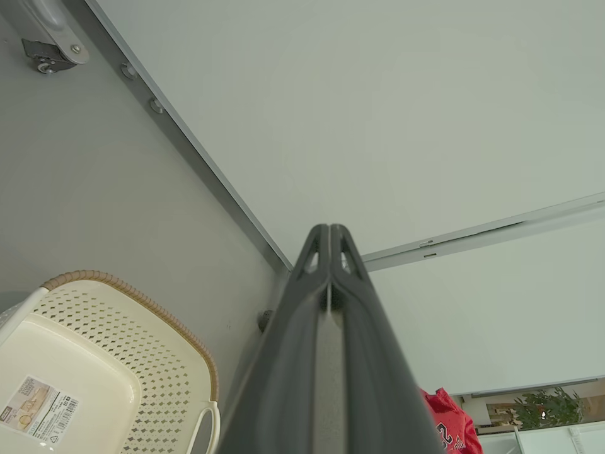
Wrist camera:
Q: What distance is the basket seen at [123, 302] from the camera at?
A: 41.3 centimeters
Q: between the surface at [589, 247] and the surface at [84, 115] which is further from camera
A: the surface at [589, 247]
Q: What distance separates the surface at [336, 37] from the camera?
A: 54.1 centimeters
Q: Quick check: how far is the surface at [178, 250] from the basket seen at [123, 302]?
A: 28.1 centimeters
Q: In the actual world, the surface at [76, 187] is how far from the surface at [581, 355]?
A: 166.2 centimeters
